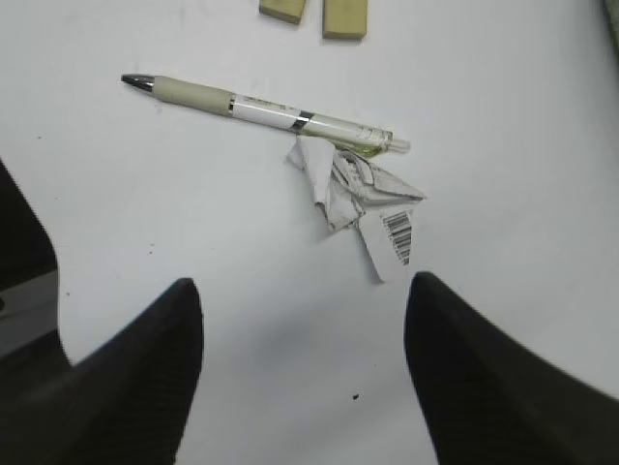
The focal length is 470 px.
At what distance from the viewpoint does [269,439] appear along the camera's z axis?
0.855 ft

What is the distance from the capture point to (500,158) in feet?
0.855

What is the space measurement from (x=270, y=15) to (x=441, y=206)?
0.134m

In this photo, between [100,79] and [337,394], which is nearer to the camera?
[100,79]

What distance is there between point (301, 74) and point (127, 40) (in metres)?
0.087

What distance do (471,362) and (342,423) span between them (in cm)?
20.3

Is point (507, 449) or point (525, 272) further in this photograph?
point (525, 272)

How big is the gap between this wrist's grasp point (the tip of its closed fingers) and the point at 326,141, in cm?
12.4

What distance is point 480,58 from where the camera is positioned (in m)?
0.255

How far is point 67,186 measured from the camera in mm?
238

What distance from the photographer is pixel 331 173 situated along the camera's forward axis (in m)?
0.242

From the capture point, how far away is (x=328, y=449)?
0.869ft

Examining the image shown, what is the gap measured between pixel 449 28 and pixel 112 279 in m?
0.218

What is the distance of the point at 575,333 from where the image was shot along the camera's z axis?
275 mm

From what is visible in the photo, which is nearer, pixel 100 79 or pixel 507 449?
pixel 507 449

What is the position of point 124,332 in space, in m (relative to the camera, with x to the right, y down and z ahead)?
(-0.036, 0.022, 0.091)

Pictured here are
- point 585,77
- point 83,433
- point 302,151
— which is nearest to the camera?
point 83,433

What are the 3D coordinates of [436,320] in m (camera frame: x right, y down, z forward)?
(0.026, 0.022, 0.098)

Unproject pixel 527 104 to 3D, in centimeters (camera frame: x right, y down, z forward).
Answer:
(11.7, -6.0, 26.0)

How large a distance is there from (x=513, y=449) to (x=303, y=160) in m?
0.182

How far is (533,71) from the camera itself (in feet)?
0.848

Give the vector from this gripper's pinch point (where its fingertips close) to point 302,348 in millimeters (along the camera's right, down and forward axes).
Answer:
(-4, 47, 137)

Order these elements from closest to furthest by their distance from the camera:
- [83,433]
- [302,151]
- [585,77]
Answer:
[83,433] < [302,151] < [585,77]

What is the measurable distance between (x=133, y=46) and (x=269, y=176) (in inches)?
3.62

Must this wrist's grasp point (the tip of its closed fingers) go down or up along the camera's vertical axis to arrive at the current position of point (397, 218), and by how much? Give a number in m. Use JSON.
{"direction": "up", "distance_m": 0.023}

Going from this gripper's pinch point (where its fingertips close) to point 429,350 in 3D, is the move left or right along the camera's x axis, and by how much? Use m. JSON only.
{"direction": "right", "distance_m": 0.027}

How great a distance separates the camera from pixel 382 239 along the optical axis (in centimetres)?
25.6
